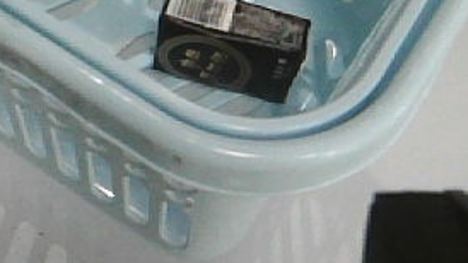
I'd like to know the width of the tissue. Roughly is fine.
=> Around 72 mm
